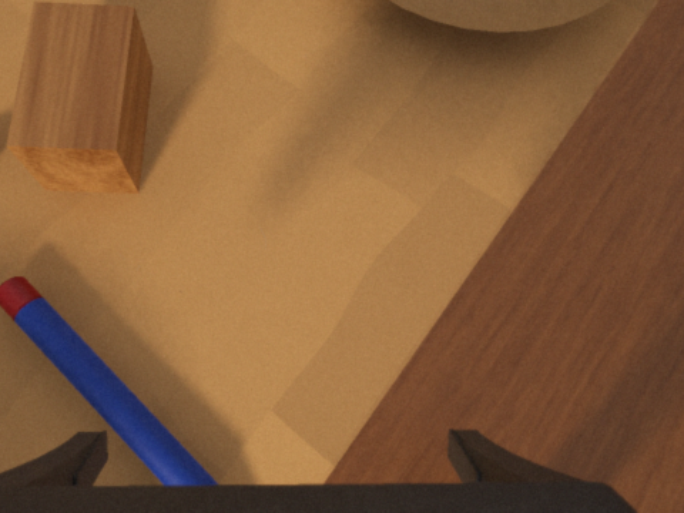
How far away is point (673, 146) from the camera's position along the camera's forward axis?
1.289m

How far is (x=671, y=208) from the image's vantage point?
4.078ft

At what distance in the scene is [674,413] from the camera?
1.115 meters

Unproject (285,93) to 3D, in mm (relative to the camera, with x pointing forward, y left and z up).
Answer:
(261, 25, 72)

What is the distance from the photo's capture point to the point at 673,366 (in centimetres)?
114.2

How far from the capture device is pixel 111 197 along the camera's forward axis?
0.238m

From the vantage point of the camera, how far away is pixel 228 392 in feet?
0.722

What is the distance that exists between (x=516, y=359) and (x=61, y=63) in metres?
1.026

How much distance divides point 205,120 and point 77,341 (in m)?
0.106

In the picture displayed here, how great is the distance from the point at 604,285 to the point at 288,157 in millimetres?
1065

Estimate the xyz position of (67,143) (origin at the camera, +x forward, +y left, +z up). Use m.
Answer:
(0.202, 0.096, 0.040)

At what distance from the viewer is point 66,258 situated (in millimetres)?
228

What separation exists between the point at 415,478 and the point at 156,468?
90.4 centimetres

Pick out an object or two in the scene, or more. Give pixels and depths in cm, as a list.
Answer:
- block (83,99): 20.8 cm
- marker (100,385): 20.3 cm

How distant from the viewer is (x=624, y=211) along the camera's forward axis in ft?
4.034
